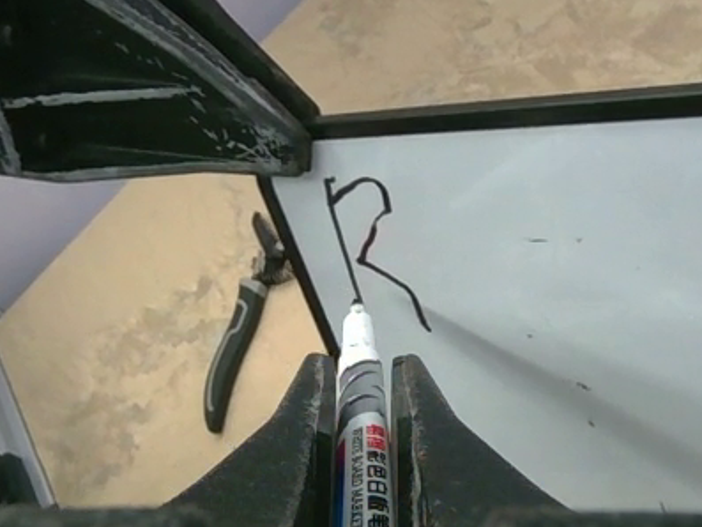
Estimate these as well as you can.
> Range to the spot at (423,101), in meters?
Somewhere near 0.521 meters.
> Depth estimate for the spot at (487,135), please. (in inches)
It's 7.1 inches away.
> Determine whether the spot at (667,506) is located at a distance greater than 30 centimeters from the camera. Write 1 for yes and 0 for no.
0
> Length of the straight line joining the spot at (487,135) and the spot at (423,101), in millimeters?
Roughly 350 millimeters in a straight line.
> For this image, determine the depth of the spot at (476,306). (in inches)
It's about 8.1 inches away.
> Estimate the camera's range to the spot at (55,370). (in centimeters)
It's about 57.2 centimeters away.
